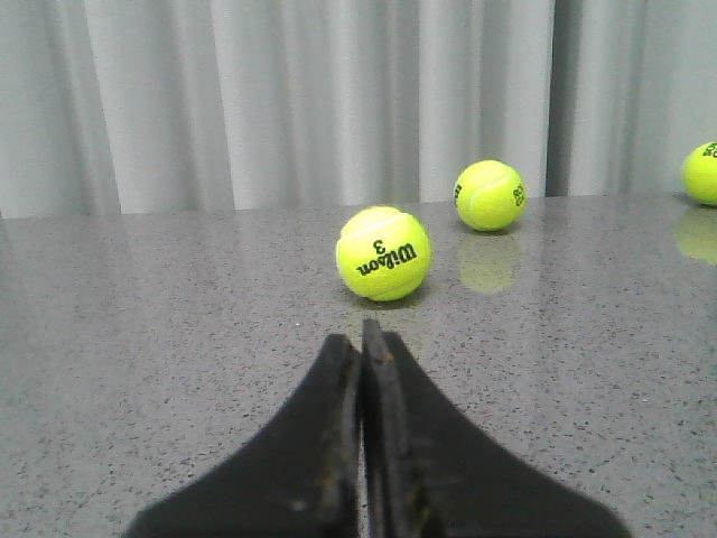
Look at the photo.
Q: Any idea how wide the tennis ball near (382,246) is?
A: 0.066 m.
